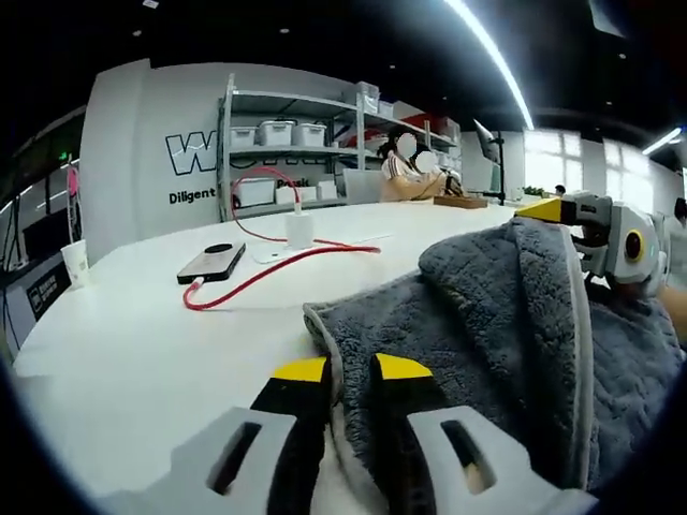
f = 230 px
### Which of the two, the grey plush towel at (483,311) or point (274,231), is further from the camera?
Point (274,231)

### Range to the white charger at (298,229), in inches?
14.3 inches

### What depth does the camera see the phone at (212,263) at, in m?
0.286 metres

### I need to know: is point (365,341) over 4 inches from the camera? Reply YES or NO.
YES

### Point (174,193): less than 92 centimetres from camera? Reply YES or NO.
NO

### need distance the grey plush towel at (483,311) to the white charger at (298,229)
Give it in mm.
303 millimetres

